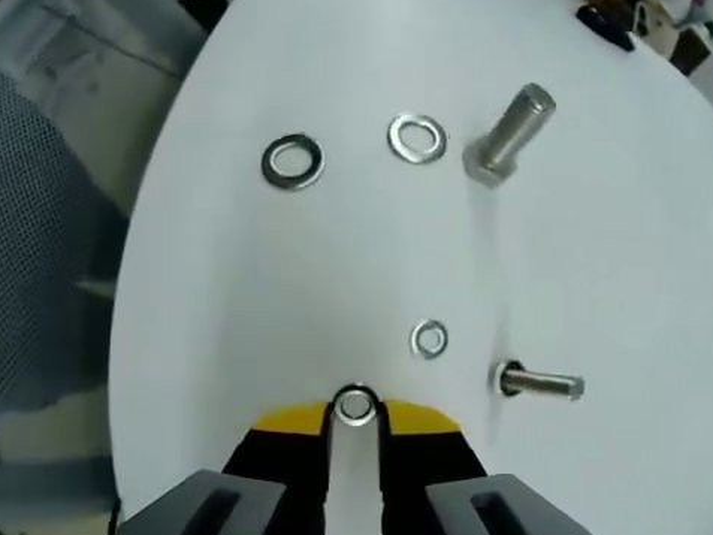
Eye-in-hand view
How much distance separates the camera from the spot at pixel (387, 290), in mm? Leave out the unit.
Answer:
151
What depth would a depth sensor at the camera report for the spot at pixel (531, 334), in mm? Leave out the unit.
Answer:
150
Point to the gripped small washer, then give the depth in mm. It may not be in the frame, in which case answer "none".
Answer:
(356, 407), 121 mm
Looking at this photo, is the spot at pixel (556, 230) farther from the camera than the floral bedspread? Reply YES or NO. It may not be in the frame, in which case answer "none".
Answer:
none
